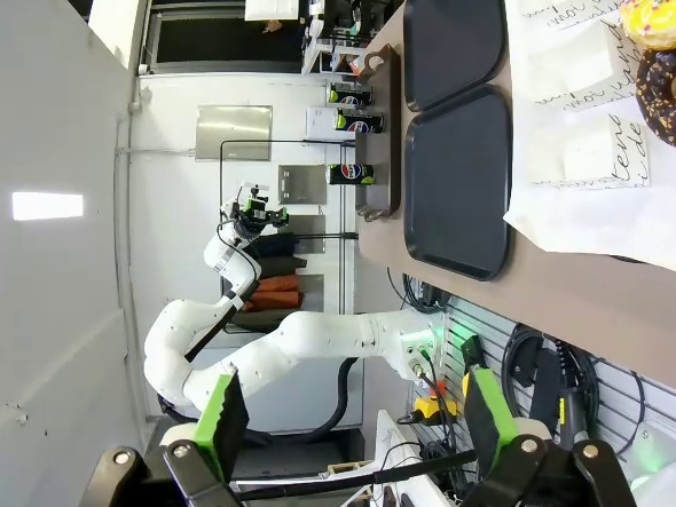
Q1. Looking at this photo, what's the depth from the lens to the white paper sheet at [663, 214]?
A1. About 0.25 m

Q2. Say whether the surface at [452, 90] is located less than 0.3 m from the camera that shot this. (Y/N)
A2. N

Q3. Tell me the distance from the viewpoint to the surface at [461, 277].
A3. About 0.61 m

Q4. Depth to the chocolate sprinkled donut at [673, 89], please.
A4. About 0.21 m

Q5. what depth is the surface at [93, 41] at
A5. About 2.62 m

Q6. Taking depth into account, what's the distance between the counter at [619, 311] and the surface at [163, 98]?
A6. About 4.20 m

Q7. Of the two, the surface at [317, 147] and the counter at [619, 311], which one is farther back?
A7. The surface at [317, 147]

